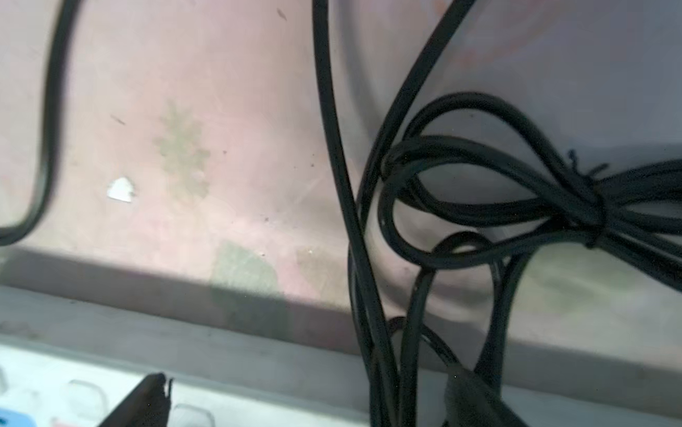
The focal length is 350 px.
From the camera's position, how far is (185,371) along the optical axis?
12.2 cm

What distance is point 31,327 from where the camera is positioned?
4.92 inches

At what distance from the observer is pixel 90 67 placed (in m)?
0.114

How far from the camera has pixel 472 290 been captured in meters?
0.138

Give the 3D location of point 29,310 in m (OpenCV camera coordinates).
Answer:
(-0.129, 0.037, 0.132)

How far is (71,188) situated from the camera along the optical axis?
0.426 feet

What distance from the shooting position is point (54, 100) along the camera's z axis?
0.117m

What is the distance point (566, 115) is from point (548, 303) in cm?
6.2

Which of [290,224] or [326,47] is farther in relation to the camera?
[290,224]

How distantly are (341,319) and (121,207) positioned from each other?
3.87 inches

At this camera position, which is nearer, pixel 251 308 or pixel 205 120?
pixel 205 120

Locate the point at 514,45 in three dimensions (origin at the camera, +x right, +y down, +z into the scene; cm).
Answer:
(5.1, -4.8, 11.0)

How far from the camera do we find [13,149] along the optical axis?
12.5 centimetres

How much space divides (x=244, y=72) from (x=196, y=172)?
40 millimetres

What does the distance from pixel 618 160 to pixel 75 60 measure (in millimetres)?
186

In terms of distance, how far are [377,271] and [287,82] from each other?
72 mm

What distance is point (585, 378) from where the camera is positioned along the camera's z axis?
0.149 m

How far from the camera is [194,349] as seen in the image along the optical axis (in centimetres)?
13.1

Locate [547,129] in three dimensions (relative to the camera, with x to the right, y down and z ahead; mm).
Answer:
(64, -25, 118)

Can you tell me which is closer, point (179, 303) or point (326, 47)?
point (326, 47)

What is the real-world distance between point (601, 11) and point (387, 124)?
0.066 m
